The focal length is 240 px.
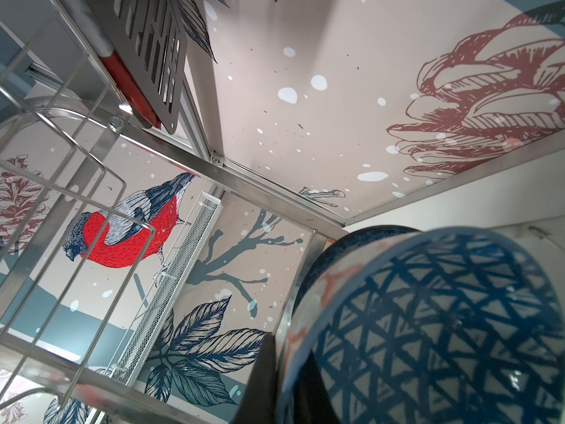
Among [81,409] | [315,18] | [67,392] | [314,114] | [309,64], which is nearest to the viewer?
[67,392]

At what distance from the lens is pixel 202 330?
62.4cm

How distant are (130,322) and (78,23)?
0.657 m

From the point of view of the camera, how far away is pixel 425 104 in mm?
264

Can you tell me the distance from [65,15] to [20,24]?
0.118 ft

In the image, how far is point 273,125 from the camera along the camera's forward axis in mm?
442

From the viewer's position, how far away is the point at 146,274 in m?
0.631

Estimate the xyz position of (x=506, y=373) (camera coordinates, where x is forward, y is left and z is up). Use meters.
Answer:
(0.110, -0.104, -0.070)

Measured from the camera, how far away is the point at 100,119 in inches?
7.47

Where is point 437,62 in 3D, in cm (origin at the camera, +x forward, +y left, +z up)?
(22.2, -14.7, 13.3)

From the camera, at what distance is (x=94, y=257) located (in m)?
0.623

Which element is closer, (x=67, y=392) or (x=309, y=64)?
(x=67, y=392)

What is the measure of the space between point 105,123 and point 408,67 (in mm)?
283

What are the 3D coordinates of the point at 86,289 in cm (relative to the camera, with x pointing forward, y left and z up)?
(60.8, 49.5, -18.3)

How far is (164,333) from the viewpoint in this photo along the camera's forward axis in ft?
2.010

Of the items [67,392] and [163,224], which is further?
[163,224]

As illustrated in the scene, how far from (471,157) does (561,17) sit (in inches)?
5.90

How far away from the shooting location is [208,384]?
60.4 cm

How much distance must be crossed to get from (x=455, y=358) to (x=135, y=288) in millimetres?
696

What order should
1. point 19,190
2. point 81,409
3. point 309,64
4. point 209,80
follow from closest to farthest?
point 309,64 < point 209,80 < point 81,409 < point 19,190

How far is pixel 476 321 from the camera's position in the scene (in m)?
0.116

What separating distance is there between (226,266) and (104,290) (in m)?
0.307

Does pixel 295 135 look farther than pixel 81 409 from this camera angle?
No
